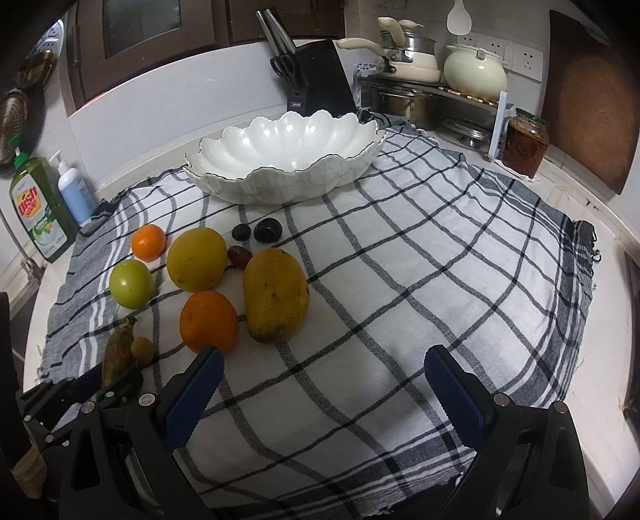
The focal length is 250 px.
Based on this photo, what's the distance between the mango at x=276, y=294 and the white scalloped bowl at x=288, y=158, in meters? Just about 0.309 m.
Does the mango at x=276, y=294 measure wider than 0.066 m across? No
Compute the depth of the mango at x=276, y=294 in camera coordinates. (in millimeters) Roughly 165 mm from the viewpoint.
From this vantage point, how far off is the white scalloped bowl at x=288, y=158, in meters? Estimated at 0.387 m.
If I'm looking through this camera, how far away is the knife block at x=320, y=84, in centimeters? Estimated at 42.2 cm.
